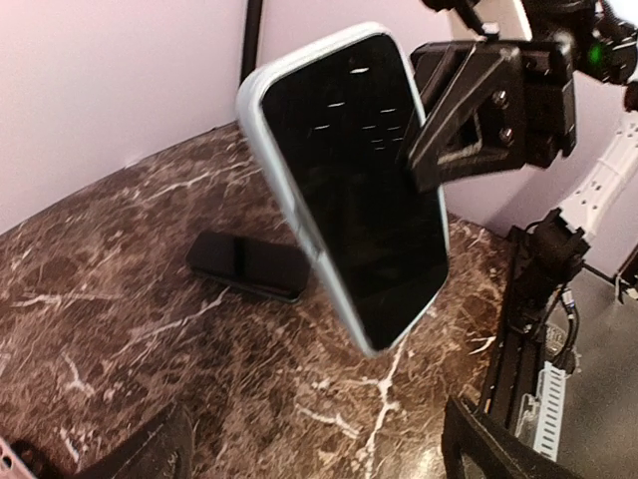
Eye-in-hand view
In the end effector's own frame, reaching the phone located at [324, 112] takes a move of 0 centimetres to the right, 8 centimetres up and 6 centimetres forward.
